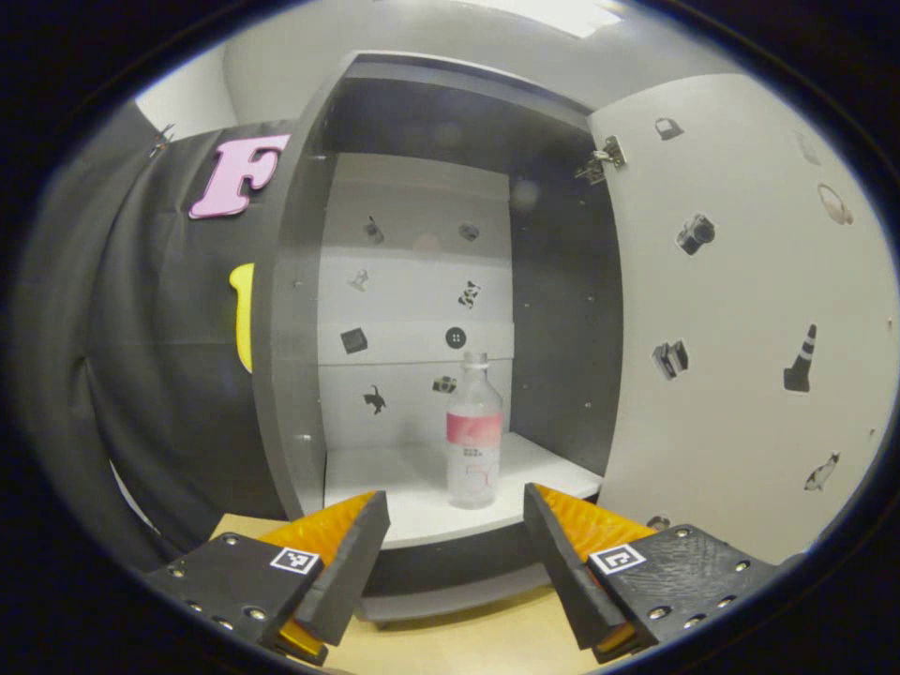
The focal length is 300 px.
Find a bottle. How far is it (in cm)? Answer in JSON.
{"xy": [473, 434], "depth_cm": 30.6}
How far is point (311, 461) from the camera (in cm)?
28.5
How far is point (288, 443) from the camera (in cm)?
18.8
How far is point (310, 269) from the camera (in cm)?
35.1
